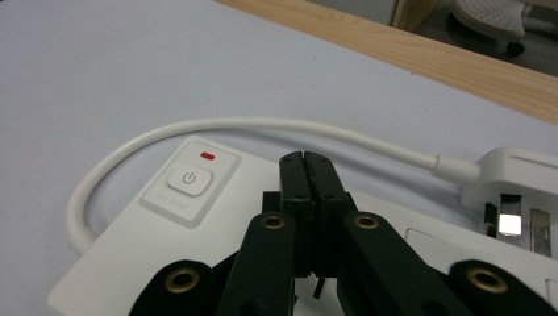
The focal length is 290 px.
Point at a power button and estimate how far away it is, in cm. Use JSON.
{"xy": [191, 178], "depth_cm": 12.0}
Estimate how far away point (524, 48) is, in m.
1.28
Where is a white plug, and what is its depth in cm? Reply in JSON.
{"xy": [516, 173], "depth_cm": 11.0}
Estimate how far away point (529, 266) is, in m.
0.10
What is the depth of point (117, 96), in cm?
20.2
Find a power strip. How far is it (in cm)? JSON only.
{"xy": [184, 219], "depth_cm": 10.9}
